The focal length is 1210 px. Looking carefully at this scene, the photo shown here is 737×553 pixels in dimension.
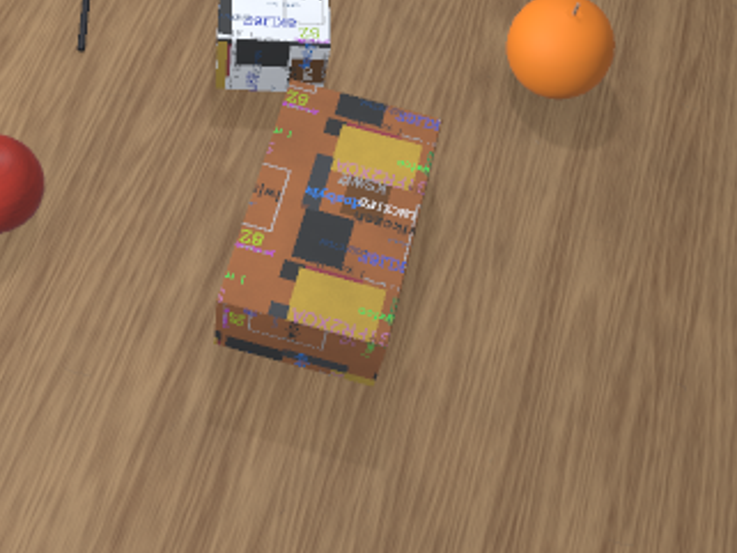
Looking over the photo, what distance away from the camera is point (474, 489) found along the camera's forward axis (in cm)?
72.0

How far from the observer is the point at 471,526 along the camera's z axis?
27.91 inches

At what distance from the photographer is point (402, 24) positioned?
880 mm

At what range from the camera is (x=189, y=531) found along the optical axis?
68.5 centimetres

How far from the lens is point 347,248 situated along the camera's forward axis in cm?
71.6

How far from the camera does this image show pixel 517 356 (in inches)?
30.10

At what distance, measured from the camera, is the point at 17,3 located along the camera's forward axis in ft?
2.759
